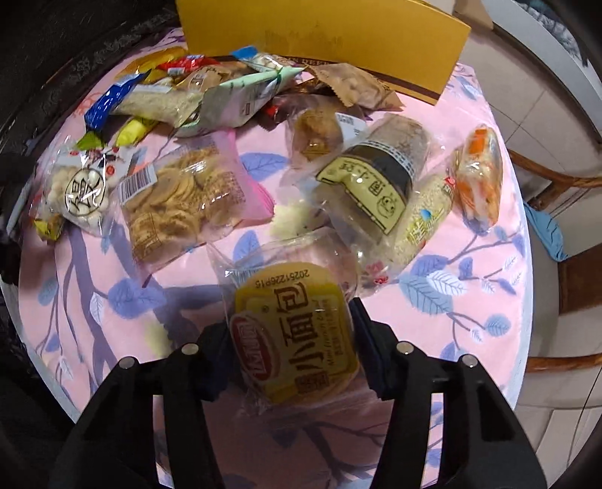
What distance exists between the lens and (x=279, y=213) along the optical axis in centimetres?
14.7

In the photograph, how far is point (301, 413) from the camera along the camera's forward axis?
10.3cm

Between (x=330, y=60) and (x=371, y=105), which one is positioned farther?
(x=330, y=60)

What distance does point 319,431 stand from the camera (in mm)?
99

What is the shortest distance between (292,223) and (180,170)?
0.265 ft

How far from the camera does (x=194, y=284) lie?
0.129 meters

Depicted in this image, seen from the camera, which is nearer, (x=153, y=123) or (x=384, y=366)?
(x=384, y=366)

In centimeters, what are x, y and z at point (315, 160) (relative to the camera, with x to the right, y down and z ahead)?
(1.1, -5.9, 15.1)

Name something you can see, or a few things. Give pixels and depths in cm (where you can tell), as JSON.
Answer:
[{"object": "small bread packet", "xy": [297, 331], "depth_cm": 8.3}, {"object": "dark-labelled bread roll", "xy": [376, 177], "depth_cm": 10.1}, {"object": "pink leaf-print tablecloth", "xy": [444, 233], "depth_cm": 14.4}, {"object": "wooden chair", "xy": [564, 181]}, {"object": "orange-and-white packet", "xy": [480, 177], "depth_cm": 11.7}]

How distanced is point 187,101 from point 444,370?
9.10 inches

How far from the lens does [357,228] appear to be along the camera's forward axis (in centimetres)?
10.4

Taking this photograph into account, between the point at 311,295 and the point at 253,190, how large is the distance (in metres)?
0.079

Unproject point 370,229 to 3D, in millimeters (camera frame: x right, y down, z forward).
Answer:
(33, -8, 104)

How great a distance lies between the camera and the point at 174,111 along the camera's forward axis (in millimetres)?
142

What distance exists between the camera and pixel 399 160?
11.1 cm

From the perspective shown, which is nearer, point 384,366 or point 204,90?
point 384,366

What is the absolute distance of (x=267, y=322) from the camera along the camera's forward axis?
0.277 feet

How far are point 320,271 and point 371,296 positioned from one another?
5.5 cm
